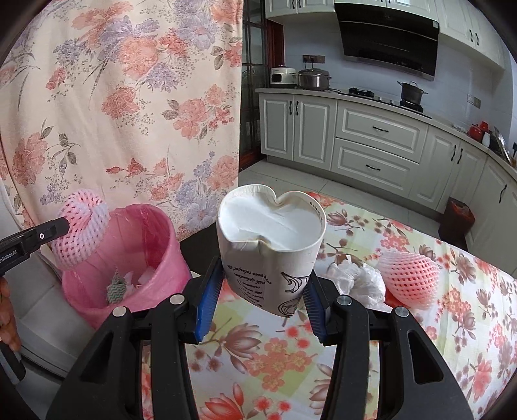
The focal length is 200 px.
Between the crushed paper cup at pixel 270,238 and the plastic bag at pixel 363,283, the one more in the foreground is the crushed paper cup.
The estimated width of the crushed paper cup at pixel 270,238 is five centimetres.
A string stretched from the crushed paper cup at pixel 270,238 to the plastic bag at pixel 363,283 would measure twenty centimetres.
